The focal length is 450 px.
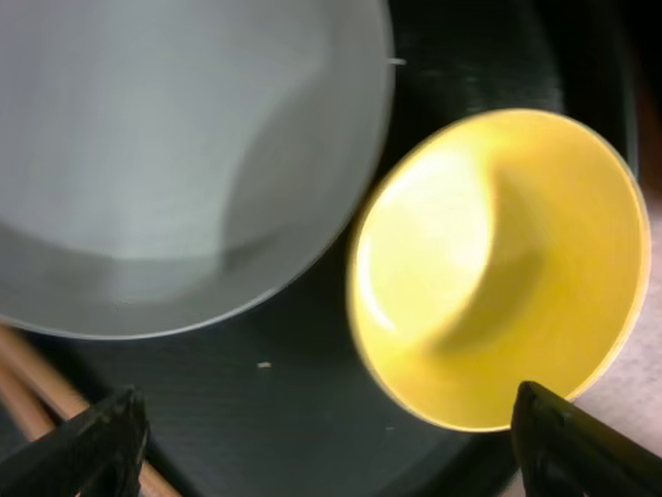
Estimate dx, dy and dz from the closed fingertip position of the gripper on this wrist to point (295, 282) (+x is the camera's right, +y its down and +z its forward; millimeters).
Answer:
(-14, -20, 96)

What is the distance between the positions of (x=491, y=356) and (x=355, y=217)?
8.6cm

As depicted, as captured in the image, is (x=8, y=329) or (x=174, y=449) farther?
(x=174, y=449)

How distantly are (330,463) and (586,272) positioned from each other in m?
0.143

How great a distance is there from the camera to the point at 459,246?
20.5 centimetres

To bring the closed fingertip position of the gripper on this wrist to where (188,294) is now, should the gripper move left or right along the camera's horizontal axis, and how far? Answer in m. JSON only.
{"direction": "left", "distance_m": 0.055}

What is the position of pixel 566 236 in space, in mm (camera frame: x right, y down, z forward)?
(101, -5, 190)

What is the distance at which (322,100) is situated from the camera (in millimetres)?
178

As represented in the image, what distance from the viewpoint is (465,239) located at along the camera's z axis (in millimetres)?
205

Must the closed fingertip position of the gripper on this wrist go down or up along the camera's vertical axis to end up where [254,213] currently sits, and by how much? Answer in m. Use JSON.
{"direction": "up", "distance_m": 0.048}

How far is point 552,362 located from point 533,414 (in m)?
0.110

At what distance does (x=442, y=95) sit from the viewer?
192 millimetres

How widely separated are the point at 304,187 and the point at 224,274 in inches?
1.85

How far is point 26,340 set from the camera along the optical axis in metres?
0.166

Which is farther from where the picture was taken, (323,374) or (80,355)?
(323,374)

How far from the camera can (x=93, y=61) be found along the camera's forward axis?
6.21 inches

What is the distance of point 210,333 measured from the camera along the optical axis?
0.610 feet

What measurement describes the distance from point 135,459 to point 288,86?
0.138 m

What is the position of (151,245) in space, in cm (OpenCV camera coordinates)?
(-7.0, -0.1, 17.3)

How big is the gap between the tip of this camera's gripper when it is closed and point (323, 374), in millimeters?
109

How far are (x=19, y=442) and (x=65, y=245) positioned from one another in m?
0.083

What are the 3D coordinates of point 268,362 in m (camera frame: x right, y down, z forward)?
(-0.027, 0.049, 0.194)

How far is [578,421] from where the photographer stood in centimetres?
7.3

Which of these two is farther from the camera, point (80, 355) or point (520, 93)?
point (520, 93)

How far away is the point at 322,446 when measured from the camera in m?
0.208
